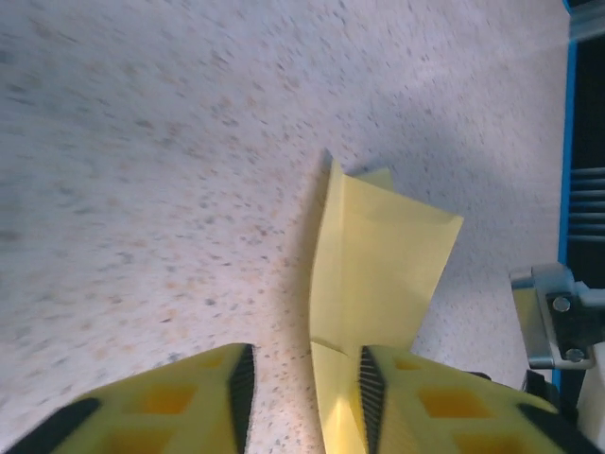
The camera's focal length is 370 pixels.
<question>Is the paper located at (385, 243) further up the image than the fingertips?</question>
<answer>Yes</answer>
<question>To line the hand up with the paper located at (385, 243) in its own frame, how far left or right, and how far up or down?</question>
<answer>0.041 metres right; 0.026 metres down</answer>
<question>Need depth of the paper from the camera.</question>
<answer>Around 0.199 metres</answer>
